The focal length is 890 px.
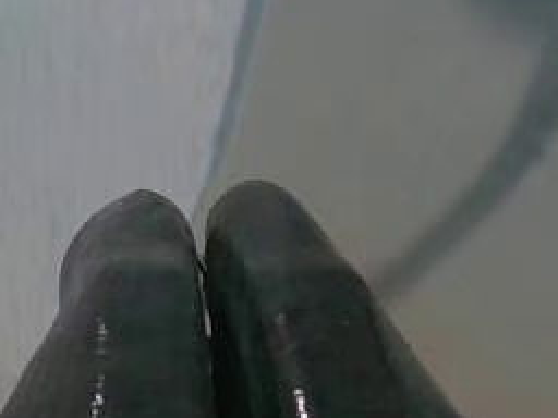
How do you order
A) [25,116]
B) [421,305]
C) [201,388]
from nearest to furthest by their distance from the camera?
[201,388] < [421,305] < [25,116]

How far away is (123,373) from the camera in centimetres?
6.4

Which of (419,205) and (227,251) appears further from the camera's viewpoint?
(419,205)

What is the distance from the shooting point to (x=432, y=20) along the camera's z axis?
11.6 centimetres

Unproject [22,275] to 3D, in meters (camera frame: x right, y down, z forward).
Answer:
(-0.046, 0.012, 0.156)

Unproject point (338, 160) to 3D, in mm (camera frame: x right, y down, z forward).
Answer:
(8, -7, 122)

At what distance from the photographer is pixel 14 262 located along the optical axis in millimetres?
157

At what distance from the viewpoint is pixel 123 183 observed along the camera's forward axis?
0.471 feet

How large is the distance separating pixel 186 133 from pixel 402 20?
0.124ft

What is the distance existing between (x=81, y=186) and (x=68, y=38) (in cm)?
2.6

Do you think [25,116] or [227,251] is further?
[25,116]

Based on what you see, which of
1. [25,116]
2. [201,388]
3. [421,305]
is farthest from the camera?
[25,116]

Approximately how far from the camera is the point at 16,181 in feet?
0.51

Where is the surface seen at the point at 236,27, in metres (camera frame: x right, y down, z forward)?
(-0.006, -0.027, 0.132)

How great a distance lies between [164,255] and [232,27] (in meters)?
0.06

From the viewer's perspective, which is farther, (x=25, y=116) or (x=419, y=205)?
(x=25, y=116)

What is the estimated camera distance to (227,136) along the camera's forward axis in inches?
5.24

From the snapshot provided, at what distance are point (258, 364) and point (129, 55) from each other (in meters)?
0.09

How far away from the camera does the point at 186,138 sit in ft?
0.45

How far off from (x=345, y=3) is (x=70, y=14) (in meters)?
0.05

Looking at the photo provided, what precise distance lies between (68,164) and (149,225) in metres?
0.07

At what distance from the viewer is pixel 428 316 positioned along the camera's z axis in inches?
4.53

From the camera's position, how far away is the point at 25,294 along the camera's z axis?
15.5 centimetres
